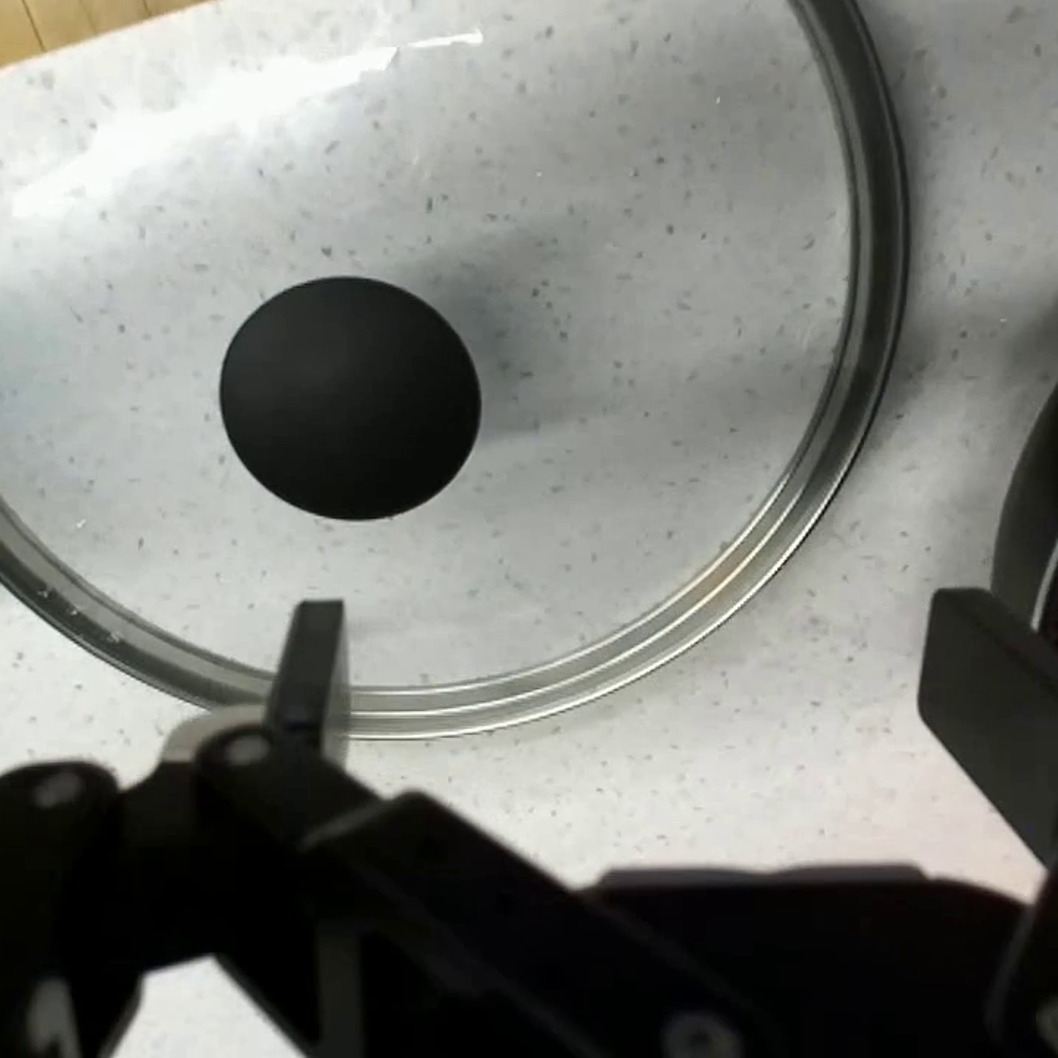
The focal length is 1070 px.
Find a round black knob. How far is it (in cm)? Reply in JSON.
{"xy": [348, 376], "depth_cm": 23.5}
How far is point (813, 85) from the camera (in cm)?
26.6
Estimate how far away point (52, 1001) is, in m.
0.083
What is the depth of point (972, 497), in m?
0.320
